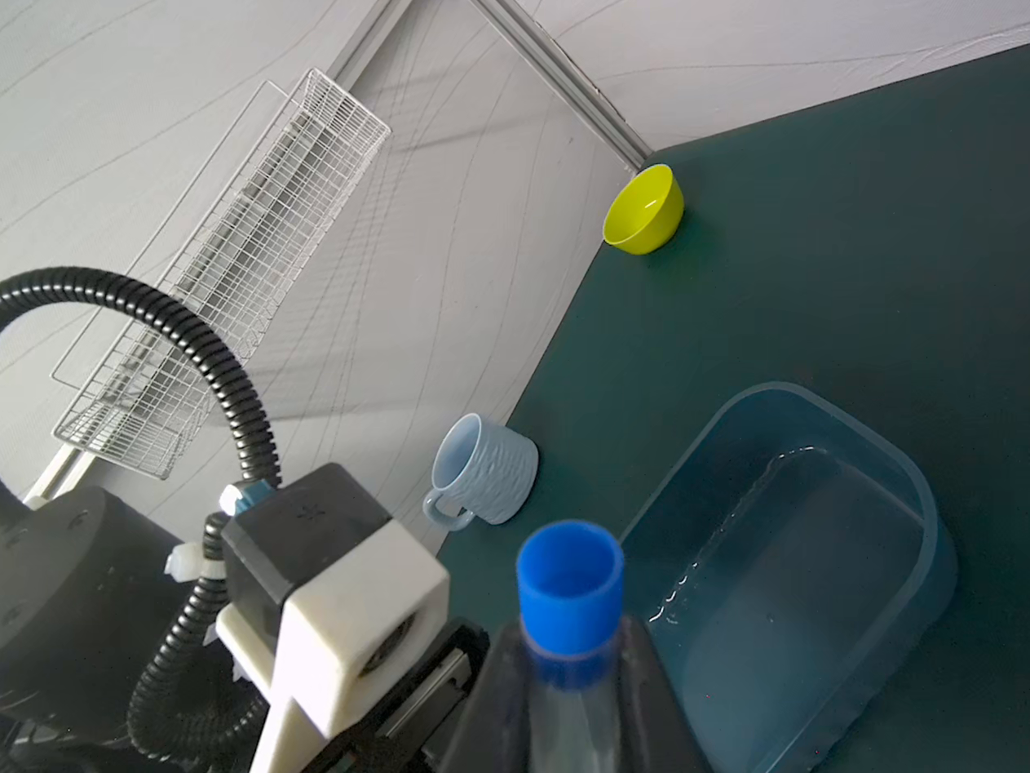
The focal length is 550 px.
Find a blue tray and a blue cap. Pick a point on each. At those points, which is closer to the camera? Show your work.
Blue tray: at (937, 541), depth: about 25.8 cm
Blue cap: at (569, 584), depth: about 8.1 cm
Depths: 8.1 < 25.8
Answer: blue cap
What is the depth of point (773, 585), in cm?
36.7
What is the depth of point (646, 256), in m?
0.709
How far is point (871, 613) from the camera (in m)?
0.316
